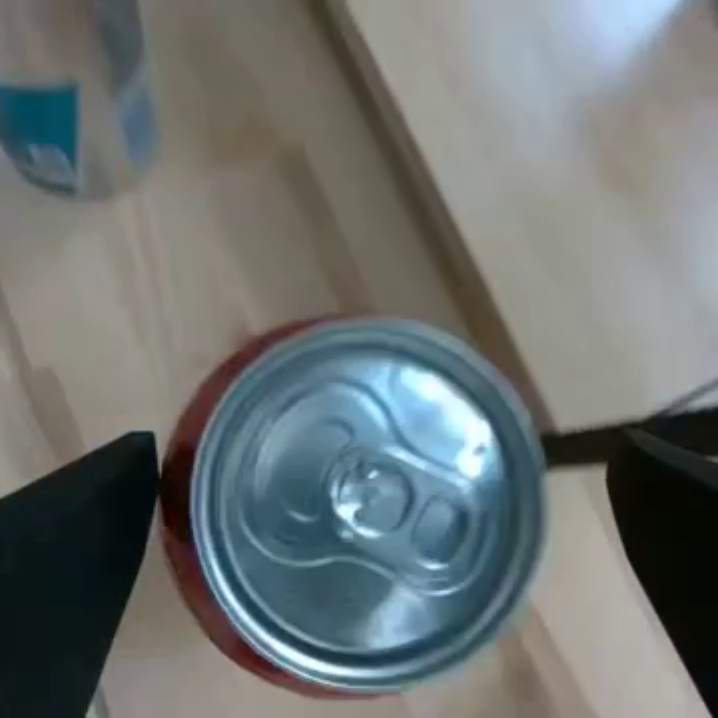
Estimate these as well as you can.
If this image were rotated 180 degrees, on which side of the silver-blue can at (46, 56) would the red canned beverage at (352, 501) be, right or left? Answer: left
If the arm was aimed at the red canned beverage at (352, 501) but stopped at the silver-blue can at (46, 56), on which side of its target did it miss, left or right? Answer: left
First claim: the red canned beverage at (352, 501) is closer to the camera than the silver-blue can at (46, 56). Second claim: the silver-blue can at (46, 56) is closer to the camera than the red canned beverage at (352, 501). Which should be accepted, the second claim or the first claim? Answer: the first claim
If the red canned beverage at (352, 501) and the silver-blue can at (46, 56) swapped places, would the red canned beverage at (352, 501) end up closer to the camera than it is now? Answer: no
